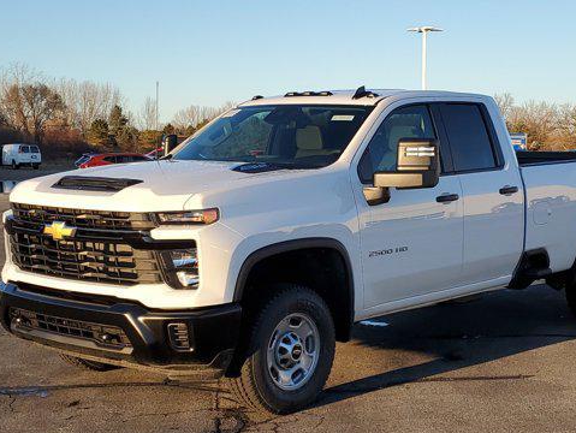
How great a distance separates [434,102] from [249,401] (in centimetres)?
278

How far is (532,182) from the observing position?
707 centimetres

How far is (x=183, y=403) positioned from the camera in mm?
5693

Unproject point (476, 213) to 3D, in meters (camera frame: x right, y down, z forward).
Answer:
(1.42, -0.02, 6.51)

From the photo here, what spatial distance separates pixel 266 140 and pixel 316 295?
4.70ft

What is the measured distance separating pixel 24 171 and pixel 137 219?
5803cm

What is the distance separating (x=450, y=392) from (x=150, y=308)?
2.22 m

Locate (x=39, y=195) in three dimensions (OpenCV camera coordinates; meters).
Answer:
(-1.53, -0.13, 5.40)

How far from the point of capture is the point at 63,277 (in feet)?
17.5

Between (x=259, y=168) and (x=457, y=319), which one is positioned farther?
(x=457, y=319)

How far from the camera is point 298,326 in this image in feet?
17.9

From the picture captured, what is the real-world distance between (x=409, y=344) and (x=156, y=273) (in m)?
3.04

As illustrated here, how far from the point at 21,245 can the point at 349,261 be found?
2.11m

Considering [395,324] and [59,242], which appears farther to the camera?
[395,324]

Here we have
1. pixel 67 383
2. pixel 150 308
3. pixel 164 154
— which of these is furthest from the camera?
pixel 164 154

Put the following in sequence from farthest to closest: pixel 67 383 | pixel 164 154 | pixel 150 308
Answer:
pixel 164 154 > pixel 67 383 > pixel 150 308

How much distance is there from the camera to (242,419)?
5.37 meters

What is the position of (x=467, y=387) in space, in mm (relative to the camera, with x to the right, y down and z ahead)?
(1246, 1192, 5994)

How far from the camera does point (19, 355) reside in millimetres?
6934

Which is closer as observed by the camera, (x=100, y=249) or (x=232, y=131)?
(x=100, y=249)

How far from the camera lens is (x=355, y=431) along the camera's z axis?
16.7 ft

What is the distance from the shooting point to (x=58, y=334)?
5299mm

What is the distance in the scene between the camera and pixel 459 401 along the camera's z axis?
18.7ft
